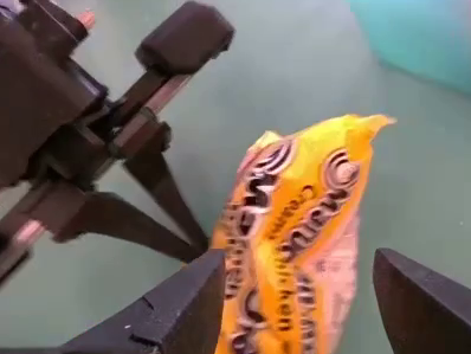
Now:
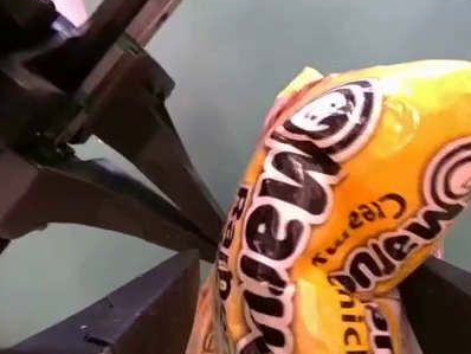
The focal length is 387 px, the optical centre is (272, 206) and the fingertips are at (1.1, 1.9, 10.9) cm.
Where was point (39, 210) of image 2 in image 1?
[82, 223]
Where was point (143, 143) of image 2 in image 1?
[157, 181]
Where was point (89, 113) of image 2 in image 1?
[115, 158]
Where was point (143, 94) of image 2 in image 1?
[157, 146]
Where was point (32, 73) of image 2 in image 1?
[92, 132]
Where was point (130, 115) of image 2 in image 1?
[147, 160]
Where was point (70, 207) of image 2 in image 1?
[103, 222]
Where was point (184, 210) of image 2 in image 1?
[179, 226]
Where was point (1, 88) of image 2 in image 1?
[73, 140]
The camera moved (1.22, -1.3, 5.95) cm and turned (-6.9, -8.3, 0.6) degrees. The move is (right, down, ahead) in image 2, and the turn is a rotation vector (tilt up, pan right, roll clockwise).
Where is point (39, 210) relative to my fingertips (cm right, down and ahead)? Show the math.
Match in image 1: (82, 223)
Lens distortion: small
Without the rotation = (82, 223) rotated by (6.9, 8.3, -0.6) degrees = (147, 178)
Parallax in x = 147 − 39 = 108 px
Pixels from centre = 147 − 272 = -125 px
Depth = (focal length × move right − pixels from centre × move ahead) ÷ parallax = (387 × 1.22 − (-125) × 5.95) ÷ 108 = (472.14 − (-743.75)) ÷ 108 = 1215.89 ÷ 108 = 11.3 cm
Right of the camera = (x − centre x) × depth ÷ focal length = (39 − 272) × 11.3 ÷ 387 = -6.8 cm
Down from the camera = (y − centre y) × depth ÷ focal length = (210 − 206) × 11.3 ÷ 387 = 0.1 cm
Offset = (right, down, depth) − fingertips = (-6.8, 0.1, 11.3) − (1.1, 1.9, 10.9) = (-7.9, -1.8, 0.4) cm
Between the fingers? no
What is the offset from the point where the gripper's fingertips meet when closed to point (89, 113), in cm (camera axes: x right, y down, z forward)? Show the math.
Match in image 1: (115, 158)
Lens distortion: small
Without the rotation = (115, 158) rotated by (6.9, 8.3, -0.6) degrees = (174, 114)
Parallax in x = 174 − 89 = 85 px
Pixels from centre = 174 − 272 = -98 px
Depth = (focal length × move right − pixels from centre × move ahead) ÷ parallax = (387 × 1.22 − (-98) × 5.95) ÷ 85 = (472.14 − (-583.1)) ÷ 85 = 1055.24 ÷ 85 = 12.4 cm
Right of the camera = (x − centre x) × depth ÷ focal length = (89 − 272) × 12.4 ÷ 387 = -5.9 cm
Down from the camera = (y − centre y) × depth ÷ focal length = (113 − 206) × 12.4 ÷ 387 = -3.0 cm
Offset = (right, down, depth) − fingertips = (-5.9, -3.0, 12.4) − (1.1, 1.9, 10.9) = (-7.0, -4.9, 1.5) cm
Between the fingers? no
